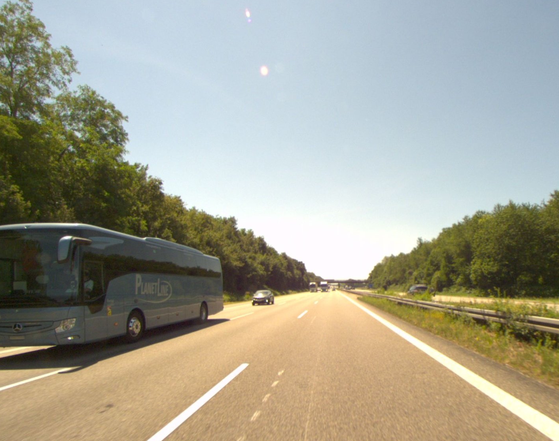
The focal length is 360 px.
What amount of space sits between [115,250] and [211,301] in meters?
7.80

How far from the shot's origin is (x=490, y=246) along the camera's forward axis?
57910mm

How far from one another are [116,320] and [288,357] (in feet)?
17.7

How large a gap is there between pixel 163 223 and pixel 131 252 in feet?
98.3

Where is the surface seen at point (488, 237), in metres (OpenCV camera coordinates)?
(39.12, 2.91, 63.35)

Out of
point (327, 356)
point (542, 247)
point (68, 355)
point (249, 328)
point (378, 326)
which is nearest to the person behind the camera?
point (327, 356)

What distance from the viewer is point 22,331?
9.34 metres

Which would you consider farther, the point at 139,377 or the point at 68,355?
the point at 68,355

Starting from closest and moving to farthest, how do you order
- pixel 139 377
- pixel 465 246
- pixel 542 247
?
1. pixel 139 377
2. pixel 542 247
3. pixel 465 246

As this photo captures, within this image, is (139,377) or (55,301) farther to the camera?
(55,301)

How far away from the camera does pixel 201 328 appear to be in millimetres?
16368

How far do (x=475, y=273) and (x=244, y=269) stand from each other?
43.2 meters

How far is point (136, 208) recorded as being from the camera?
129ft

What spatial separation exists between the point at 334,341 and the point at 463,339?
147 inches

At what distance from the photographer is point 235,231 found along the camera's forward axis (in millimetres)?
81244

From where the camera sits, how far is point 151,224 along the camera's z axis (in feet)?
144

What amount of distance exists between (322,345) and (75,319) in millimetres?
6272

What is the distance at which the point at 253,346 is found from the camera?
10.3m

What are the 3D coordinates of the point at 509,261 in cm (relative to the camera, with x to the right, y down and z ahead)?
(3830, 652, 5520)

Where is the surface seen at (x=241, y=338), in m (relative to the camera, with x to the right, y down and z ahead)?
(-1.29, 4.08, 12.15)

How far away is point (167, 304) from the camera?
543 inches

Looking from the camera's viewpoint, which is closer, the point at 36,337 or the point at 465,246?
the point at 36,337

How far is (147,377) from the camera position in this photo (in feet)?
23.6
